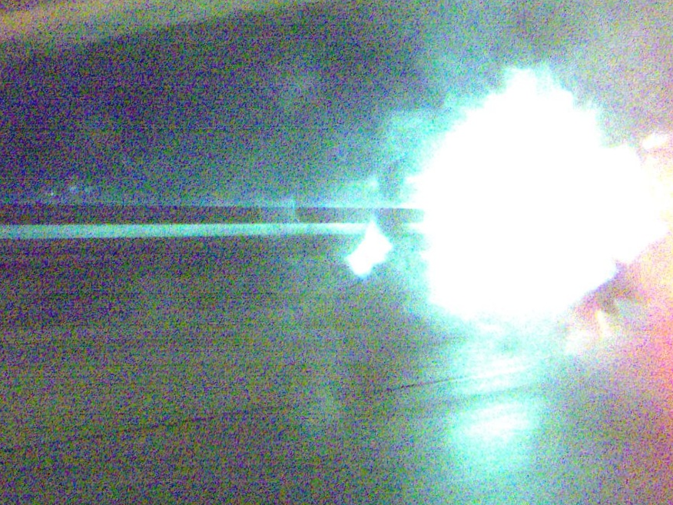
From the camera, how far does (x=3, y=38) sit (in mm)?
23090

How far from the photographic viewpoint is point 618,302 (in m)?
10.8

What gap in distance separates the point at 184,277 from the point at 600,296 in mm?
5995

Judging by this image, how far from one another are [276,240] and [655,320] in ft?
17.1

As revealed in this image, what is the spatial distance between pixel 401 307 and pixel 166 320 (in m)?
3.14

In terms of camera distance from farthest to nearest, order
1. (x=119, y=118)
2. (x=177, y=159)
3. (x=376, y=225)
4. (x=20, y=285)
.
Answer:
1. (x=119, y=118)
2. (x=177, y=159)
3. (x=376, y=225)
4. (x=20, y=285)

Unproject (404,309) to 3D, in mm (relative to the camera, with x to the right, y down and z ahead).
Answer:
(790, 655, 9550)

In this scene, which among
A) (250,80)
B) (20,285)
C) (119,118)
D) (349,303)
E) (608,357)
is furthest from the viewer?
(250,80)

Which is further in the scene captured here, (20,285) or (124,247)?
(124,247)

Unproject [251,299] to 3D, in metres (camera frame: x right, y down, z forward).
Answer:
(-1.25, 0.65, 11.00)

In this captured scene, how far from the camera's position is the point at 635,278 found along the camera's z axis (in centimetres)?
1405

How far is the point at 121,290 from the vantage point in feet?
31.7

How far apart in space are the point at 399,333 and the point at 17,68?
3412cm

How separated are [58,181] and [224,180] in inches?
310

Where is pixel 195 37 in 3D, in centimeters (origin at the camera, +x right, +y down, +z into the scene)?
(-599, -877, 3115)

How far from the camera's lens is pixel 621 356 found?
7493 millimetres

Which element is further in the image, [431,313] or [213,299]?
[213,299]

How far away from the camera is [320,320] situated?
8.51m

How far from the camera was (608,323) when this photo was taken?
9304mm

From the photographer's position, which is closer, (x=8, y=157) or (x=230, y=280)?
(x=230, y=280)

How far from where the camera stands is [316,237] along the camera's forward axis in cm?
1234

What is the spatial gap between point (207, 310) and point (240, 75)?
116 feet

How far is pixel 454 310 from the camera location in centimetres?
946
